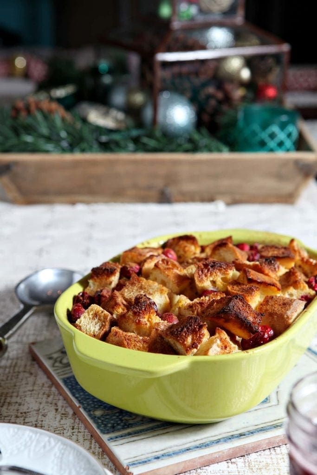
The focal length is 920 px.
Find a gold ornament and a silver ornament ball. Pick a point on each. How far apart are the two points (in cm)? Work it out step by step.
Gold ornament: pixel (102, 115), depth ≈ 124.6 cm
Silver ornament ball: pixel (171, 114), depth ≈ 118.4 cm
Difference in the image plane ≈ 9.4 cm
Depth difference = 124.6 - 118.4 = 6.2 cm
Straight-line distance = √(difference in the image plane² + depth difference²) = √(9.4² + 6.2²) = 11.3 cm
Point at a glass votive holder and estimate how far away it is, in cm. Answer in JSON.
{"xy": [266, 129], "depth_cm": 114.2}
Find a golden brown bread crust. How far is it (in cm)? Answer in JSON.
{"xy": [233, 316], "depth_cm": 71.5}
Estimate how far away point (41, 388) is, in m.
0.78
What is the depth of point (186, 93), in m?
1.22
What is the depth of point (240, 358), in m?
0.69
